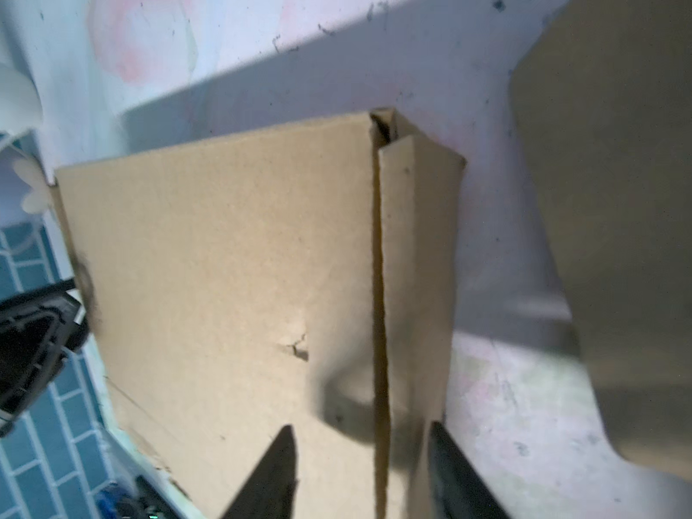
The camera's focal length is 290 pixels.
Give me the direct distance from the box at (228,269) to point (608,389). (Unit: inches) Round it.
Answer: about 5in
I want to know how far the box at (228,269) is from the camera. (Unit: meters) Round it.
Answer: about 0.12m
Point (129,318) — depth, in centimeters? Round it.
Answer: about 21cm
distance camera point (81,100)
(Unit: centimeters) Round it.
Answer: about 31cm
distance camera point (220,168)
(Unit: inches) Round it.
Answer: about 4in
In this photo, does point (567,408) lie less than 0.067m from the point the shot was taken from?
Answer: no
